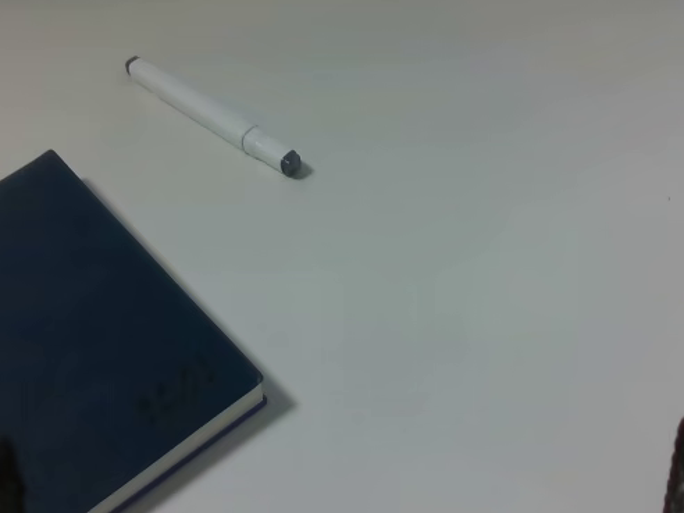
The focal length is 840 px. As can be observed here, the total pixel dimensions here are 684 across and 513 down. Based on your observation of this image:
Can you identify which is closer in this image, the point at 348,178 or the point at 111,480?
the point at 111,480

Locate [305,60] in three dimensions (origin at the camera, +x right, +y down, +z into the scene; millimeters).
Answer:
(-26, -139, 603)

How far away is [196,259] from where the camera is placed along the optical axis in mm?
485

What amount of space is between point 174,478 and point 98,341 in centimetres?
8.2

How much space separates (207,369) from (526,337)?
6.50 inches

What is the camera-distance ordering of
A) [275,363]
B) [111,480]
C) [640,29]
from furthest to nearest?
[640,29], [275,363], [111,480]

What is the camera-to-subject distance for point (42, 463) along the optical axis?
382mm

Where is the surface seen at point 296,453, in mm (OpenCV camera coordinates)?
(-22, 95, 404)

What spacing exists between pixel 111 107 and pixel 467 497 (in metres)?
0.354

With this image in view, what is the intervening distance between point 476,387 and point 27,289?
0.788 feet

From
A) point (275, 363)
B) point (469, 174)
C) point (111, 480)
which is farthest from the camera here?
point (469, 174)

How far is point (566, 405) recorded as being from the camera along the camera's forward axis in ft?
1.370

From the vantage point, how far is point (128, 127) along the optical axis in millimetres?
562

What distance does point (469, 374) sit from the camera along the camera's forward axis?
43.0 centimetres

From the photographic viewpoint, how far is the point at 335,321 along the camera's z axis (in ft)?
1.488

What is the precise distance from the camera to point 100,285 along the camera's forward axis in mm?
449

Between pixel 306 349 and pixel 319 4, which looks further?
pixel 319 4

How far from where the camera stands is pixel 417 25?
62.6cm

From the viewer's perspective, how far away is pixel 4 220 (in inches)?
18.95

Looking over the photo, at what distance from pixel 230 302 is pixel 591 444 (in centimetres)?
19.9

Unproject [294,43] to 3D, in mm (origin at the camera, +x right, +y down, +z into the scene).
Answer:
(-35, -154, 617)

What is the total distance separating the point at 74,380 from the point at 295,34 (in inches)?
12.76
